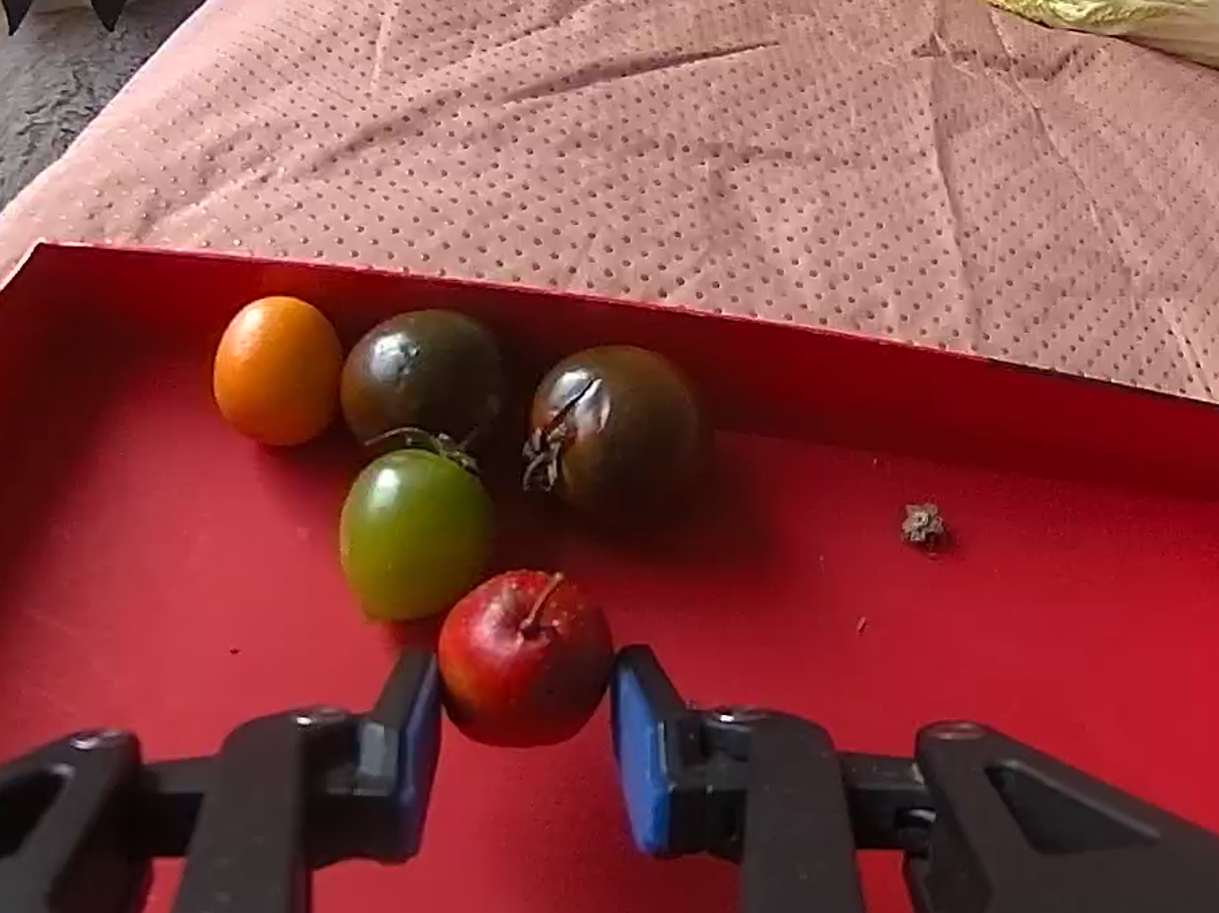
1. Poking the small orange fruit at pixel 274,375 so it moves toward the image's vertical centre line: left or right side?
Left.
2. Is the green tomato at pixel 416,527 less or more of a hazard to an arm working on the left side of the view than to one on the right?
More.
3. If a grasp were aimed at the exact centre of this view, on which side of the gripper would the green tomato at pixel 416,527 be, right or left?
Left.
